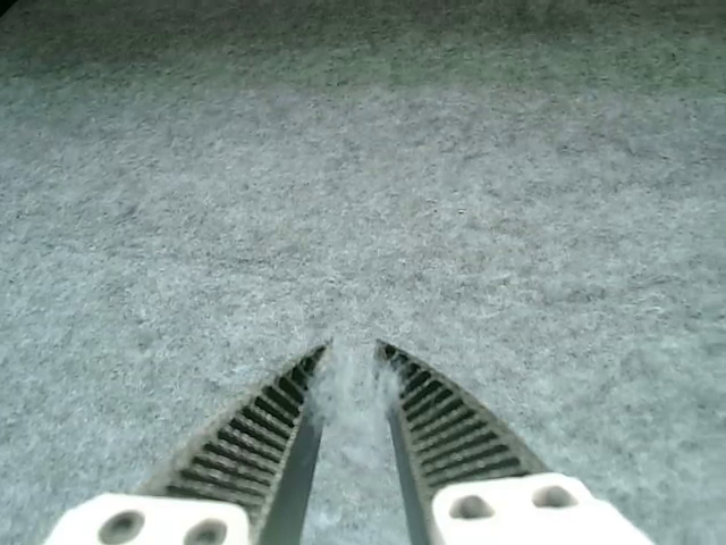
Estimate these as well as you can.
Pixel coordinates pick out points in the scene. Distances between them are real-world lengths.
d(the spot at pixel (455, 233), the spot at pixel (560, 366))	7.5 cm
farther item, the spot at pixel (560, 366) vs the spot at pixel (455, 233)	the spot at pixel (455, 233)
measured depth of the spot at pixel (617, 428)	17.5 cm
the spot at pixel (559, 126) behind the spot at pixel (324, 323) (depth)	4.4 cm
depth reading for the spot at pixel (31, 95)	37.0 cm
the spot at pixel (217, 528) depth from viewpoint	7.4 cm
